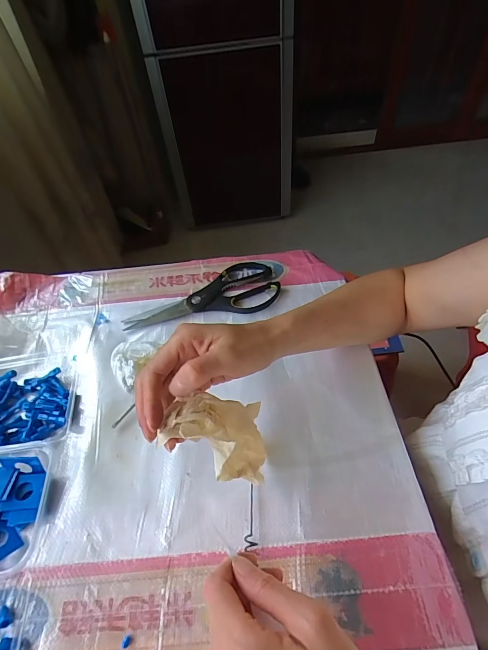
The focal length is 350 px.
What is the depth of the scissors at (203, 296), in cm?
50.3
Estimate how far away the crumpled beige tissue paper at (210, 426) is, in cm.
31.4
